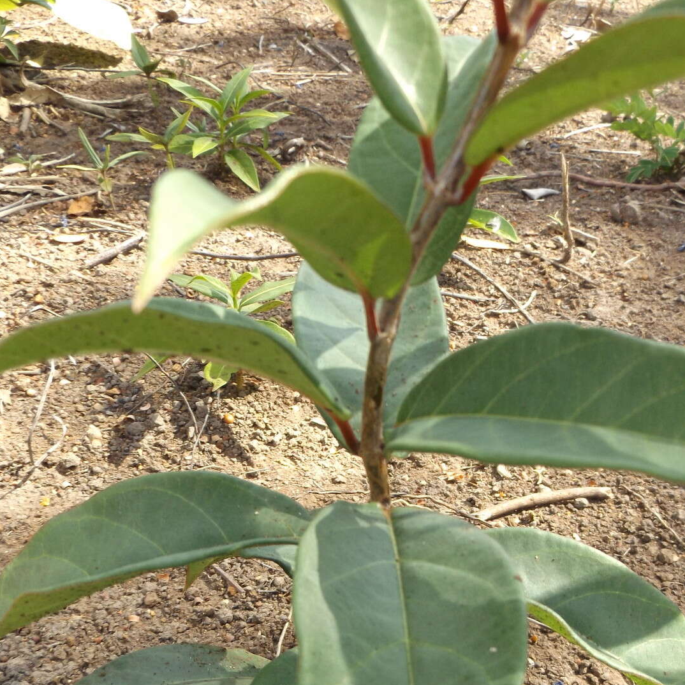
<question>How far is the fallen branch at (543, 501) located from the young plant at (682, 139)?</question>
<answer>0.343 m.</answer>
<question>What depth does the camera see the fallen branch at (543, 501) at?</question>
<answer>0.569 m.</answer>
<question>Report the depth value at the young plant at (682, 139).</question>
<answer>0.789 m.</answer>
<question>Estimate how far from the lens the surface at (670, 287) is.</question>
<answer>0.705 m.</answer>
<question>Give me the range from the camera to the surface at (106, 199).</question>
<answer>0.718 m.</answer>
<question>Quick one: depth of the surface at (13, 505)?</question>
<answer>0.543 m.</answer>
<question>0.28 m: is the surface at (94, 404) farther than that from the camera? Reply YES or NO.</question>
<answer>YES.</answer>
